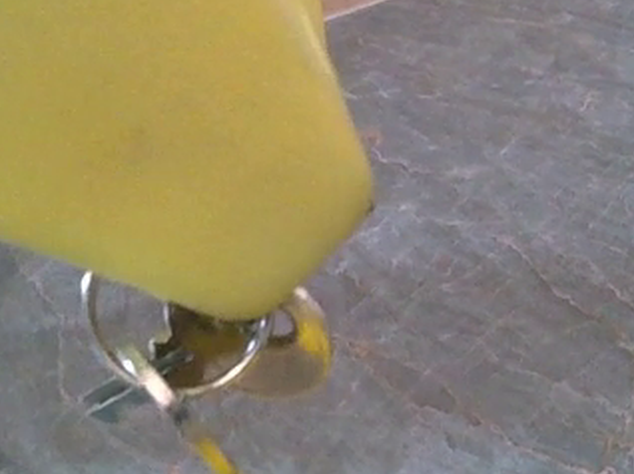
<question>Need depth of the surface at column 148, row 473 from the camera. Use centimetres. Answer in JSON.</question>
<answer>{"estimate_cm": 33.9}</answer>
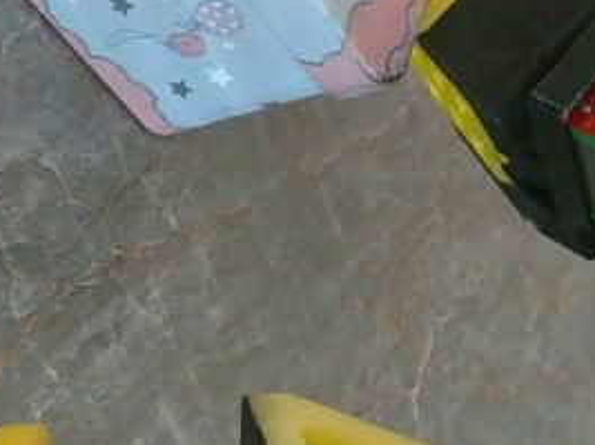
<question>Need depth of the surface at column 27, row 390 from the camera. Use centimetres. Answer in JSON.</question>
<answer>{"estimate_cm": 21.0}</answer>
